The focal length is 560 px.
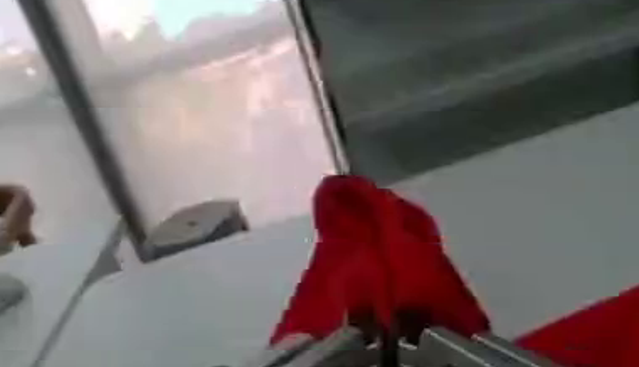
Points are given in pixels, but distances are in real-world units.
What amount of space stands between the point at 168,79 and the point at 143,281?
3.891 ft

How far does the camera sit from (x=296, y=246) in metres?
0.572

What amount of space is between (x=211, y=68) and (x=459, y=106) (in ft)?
2.420

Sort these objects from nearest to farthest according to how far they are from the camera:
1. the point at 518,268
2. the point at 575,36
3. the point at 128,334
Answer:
the point at 518,268
the point at 128,334
the point at 575,36

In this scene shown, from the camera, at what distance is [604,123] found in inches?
24.28

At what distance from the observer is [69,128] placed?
1.739 meters

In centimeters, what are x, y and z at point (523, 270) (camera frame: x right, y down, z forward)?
(15.7, 6.6, 41.7)

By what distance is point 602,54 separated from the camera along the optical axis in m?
1.159

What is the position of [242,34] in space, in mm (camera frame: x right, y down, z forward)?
(-220, -433, 1630)

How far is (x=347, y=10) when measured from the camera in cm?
144.2

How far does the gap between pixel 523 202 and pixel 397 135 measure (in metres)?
1.038

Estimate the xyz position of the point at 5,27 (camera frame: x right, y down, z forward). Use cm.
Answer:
(-89.5, -44.5, 163.1)

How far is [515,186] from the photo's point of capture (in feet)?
1.801

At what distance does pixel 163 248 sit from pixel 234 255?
979 millimetres

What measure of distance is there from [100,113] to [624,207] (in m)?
1.588

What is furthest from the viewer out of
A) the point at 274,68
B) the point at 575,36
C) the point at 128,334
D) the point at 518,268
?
the point at 274,68

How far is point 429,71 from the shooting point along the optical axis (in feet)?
4.364

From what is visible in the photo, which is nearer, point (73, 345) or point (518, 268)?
point (518, 268)

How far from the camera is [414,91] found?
4.000 feet

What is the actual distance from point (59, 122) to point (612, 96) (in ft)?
5.397

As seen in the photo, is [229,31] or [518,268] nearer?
[518,268]

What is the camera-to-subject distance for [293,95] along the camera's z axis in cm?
169.7

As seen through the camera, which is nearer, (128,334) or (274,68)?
(128,334)
